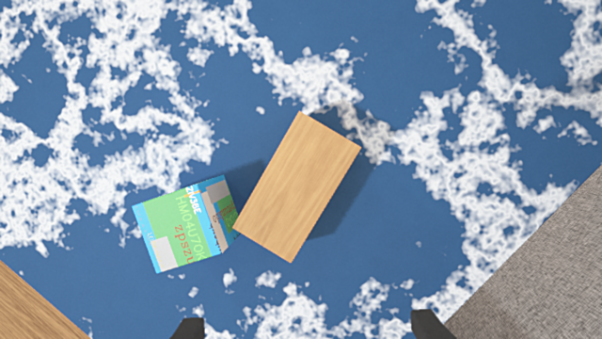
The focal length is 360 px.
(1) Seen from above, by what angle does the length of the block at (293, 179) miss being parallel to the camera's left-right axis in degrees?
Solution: 60 deg.
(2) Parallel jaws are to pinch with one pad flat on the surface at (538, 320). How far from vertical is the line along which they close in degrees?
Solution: 90 deg.
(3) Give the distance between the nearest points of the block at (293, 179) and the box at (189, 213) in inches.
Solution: 0.5 in.
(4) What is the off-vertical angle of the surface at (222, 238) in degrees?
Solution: 1 deg.
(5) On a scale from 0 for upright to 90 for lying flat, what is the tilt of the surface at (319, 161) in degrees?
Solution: 90 deg.
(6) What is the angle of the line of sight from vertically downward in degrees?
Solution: 8 deg.
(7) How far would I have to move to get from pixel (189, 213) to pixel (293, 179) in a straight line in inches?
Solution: 4.4 in.
